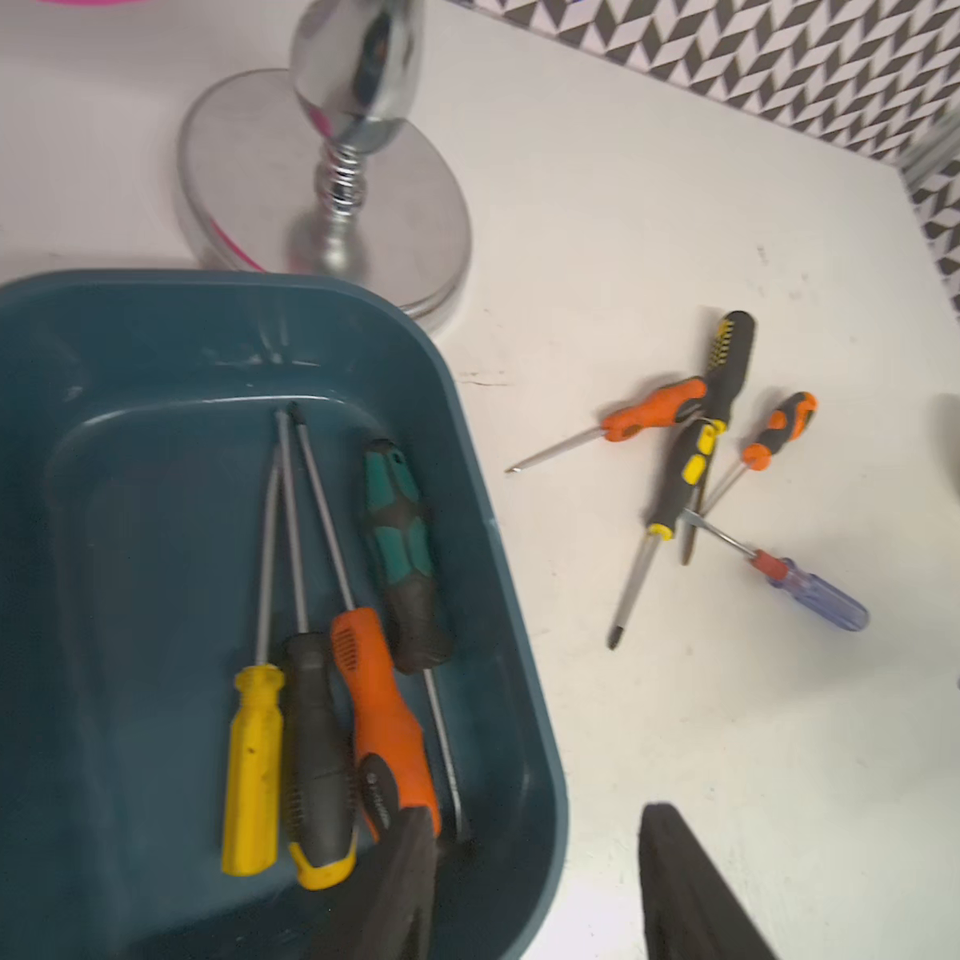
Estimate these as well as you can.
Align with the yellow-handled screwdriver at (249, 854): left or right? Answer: I'd say left.
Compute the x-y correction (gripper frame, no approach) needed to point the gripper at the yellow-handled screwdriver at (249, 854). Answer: Move 92 mm to the left and 100 mm down.
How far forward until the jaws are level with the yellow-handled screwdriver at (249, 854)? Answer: Something like 56 mm.
